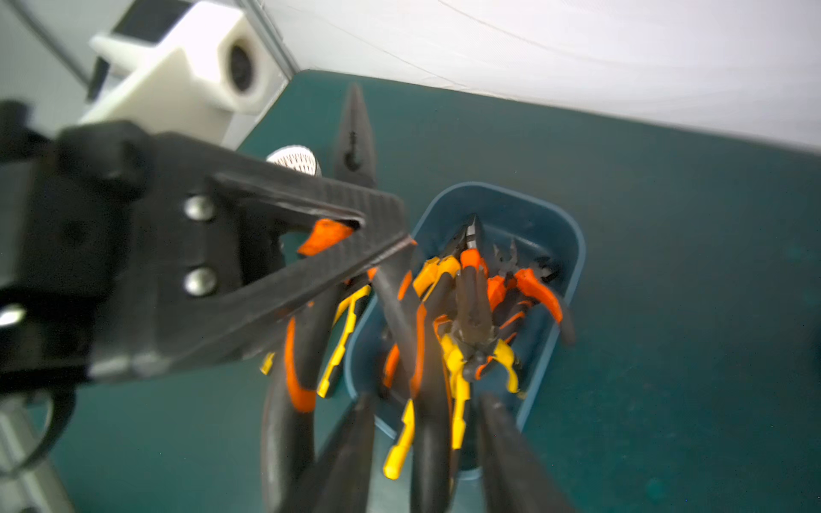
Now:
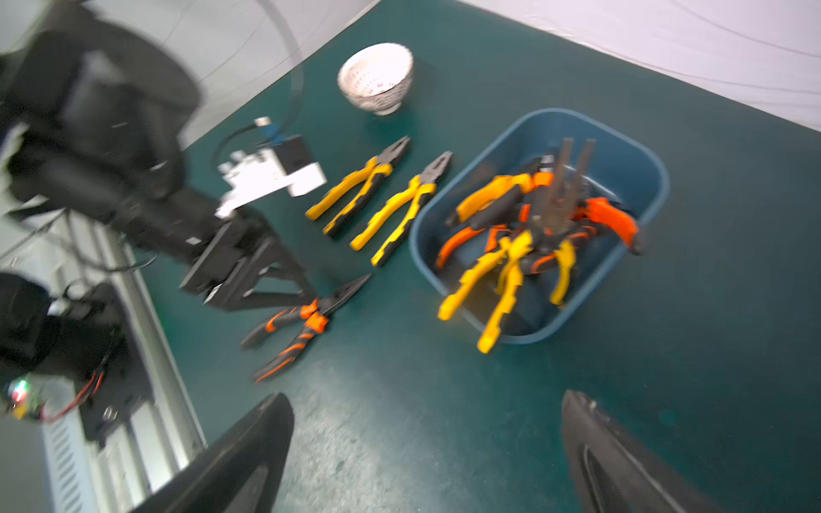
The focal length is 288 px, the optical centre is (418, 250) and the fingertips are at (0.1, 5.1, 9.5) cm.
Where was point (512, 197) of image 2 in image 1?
[444, 286]
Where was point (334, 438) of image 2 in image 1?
out of view
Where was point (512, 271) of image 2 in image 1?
[457, 382]
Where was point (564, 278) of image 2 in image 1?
[511, 373]
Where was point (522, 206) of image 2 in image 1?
[456, 294]
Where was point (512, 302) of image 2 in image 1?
[463, 426]
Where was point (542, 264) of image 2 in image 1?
[484, 369]
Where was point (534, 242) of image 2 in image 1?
[466, 356]
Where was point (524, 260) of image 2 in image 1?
[465, 370]
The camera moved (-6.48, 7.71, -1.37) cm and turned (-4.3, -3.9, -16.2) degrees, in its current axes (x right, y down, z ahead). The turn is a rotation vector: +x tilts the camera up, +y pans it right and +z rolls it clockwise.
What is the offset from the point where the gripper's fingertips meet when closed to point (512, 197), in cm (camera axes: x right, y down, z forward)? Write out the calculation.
Same point in image 1: (444, 286)
Lens distortion: small, but non-square pixels can throw off triangulation
Depth ≈ 29.8 cm
Right of the camera ≈ 9.6 cm
Down from the camera ≈ -5.1 cm
Offset = (right, down, depth) − fingertips = (9.6, -5.1, 29.8) − (0.1, 5.1, 9.5) = (9.5, -10.2, 20.3) cm
Would the fingertips close on that exact spot? no
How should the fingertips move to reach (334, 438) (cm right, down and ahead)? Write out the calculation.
Same point in image 1: out of view, so can't triangulate
Depth ≈ 28.7 cm
Right of the camera ≈ -8.5 cm
Down from the camera ≈ 17.6 cm
Offset = (right, down, depth) − fingertips = (-8.5, 17.6, 28.7) − (0.1, 5.1, 9.5) = (-8.6, 12.5, 19.2) cm
Would the fingertips close on that exact spot? no
